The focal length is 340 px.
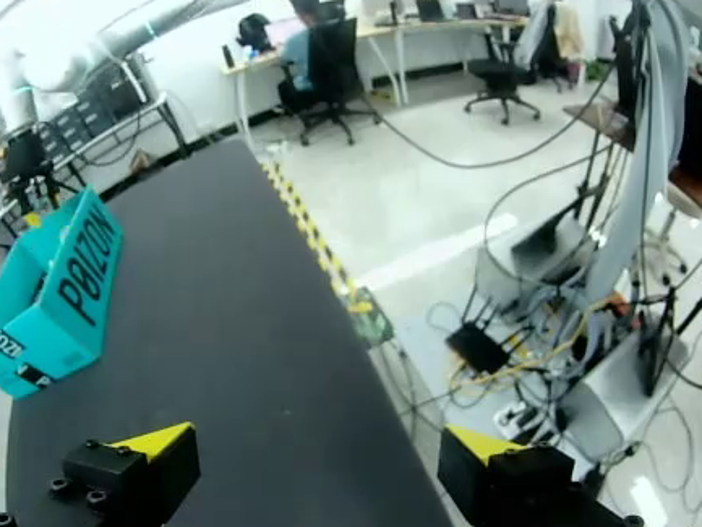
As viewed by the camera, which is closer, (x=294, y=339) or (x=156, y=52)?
(x=294, y=339)

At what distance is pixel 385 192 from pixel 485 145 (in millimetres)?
934

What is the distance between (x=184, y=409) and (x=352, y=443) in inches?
8.71

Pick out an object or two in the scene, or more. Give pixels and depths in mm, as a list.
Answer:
- shoebox [55,295]: 386 mm

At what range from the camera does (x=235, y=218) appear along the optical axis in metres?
0.649

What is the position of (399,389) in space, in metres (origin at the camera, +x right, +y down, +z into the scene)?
(0.165, 0.411, 1.064)

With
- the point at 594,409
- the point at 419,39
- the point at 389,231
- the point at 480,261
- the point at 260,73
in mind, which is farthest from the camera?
the point at 419,39

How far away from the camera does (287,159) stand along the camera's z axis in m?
2.467

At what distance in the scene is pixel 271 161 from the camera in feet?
8.199

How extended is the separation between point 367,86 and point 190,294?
137.12 inches

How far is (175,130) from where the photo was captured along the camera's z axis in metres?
2.667

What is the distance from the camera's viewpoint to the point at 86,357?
1.412 ft

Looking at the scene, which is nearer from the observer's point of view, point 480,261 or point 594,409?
point 594,409

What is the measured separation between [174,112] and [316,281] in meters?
3.069

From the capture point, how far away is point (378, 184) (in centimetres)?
203.8

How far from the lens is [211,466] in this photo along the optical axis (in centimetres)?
31.4

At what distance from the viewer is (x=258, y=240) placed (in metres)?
0.582

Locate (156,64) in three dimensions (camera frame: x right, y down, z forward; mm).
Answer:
(-1652, -1842, 2311)
